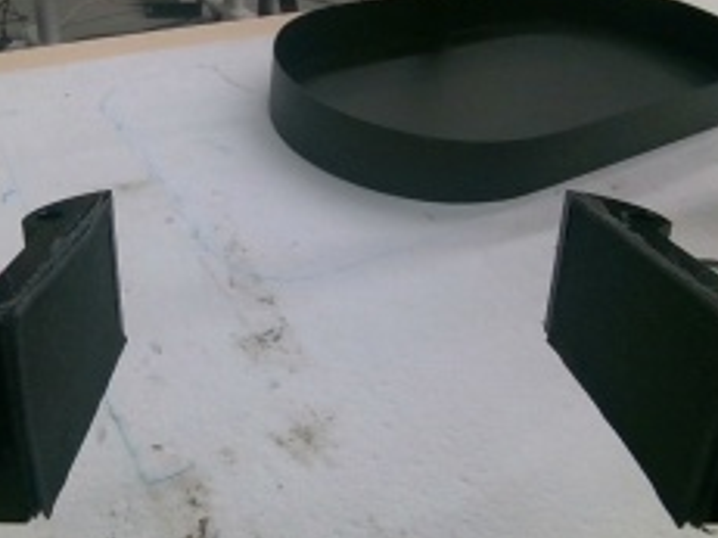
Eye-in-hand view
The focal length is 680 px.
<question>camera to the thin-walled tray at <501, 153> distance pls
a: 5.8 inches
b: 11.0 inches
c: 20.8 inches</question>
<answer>b</answer>
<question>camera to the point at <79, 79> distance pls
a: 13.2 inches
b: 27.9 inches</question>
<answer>a</answer>
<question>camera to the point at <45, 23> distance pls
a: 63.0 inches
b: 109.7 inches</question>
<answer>a</answer>
